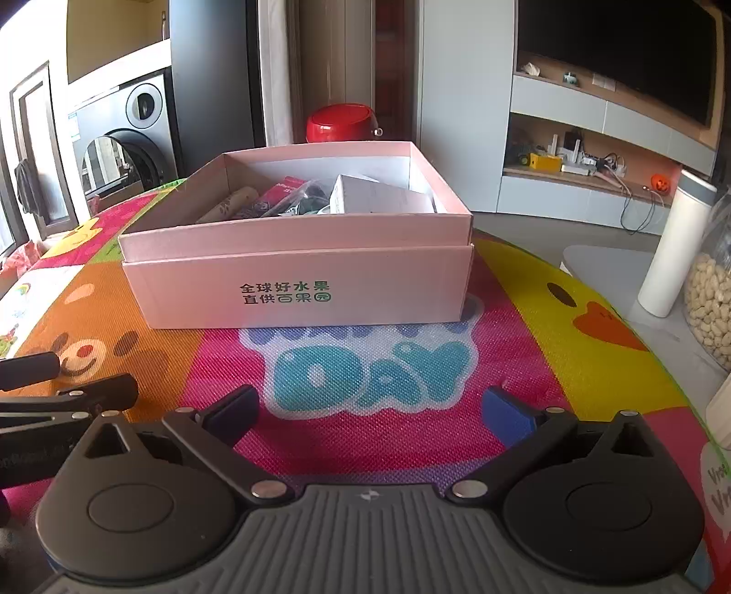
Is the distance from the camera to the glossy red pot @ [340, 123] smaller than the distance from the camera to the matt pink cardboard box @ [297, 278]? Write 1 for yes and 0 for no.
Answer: 0
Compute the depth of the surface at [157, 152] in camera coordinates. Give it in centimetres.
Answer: Approx. 102.3 centimetres
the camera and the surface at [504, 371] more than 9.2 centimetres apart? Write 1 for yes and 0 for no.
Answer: 1
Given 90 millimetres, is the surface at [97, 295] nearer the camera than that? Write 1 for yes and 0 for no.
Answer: 0
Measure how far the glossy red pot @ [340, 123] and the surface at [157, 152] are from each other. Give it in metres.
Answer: Approx. 0.717 metres
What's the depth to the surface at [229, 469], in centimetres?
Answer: Approx. 6.0 centimetres
